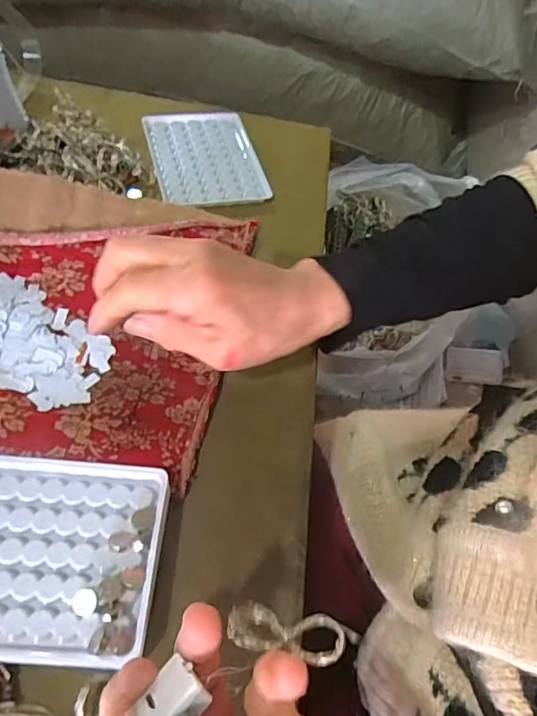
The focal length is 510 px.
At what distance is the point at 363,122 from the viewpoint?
131.1 cm

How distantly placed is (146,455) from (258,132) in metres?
0.347

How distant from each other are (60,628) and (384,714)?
0.608ft

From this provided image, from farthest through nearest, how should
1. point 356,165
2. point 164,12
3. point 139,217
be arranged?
point 164,12
point 356,165
point 139,217

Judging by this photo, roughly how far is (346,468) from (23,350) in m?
0.240

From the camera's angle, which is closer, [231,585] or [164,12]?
[231,585]

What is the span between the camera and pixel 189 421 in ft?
1.041

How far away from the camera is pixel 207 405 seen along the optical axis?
0.326m

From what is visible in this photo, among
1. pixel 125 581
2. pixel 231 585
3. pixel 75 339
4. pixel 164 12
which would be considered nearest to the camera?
pixel 125 581

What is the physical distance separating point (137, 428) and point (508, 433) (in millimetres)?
213

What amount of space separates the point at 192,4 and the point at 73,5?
0.232 meters

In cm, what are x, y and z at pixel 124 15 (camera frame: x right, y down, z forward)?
(-29.1, -69.2, 108.1)

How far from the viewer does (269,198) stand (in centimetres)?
45.8

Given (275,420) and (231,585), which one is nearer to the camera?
(231,585)

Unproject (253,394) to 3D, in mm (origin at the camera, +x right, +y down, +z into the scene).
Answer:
(-10, 24, 341)

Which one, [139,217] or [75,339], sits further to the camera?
[139,217]

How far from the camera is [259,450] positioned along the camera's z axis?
324 millimetres

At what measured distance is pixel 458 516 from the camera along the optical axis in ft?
0.797

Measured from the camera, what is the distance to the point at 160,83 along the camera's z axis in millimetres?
1225

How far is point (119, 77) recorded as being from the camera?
121.6 cm

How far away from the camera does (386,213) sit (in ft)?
2.911

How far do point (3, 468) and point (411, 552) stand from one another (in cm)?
24.0

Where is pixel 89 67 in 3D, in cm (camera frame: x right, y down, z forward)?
(-40.0, -64.7, 118.8)
